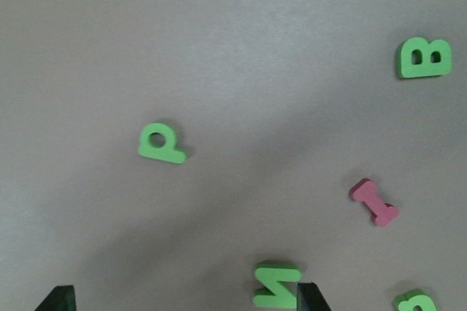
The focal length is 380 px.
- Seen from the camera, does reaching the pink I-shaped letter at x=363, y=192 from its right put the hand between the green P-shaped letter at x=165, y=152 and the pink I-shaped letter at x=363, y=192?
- no
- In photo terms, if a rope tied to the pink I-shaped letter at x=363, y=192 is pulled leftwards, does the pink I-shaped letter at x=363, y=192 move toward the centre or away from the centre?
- toward the centre
